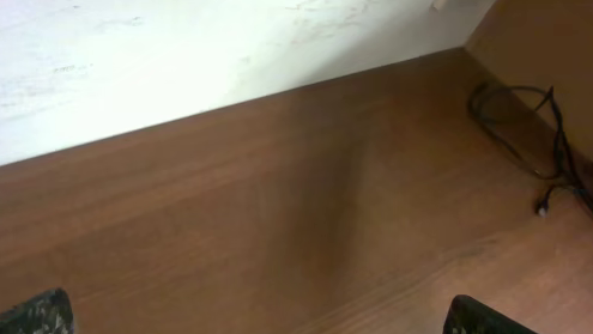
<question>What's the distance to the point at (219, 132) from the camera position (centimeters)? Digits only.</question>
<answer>66.2</answer>
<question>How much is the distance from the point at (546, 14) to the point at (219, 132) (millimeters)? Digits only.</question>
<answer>751</answer>
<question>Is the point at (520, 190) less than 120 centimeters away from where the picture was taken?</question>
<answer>yes</answer>
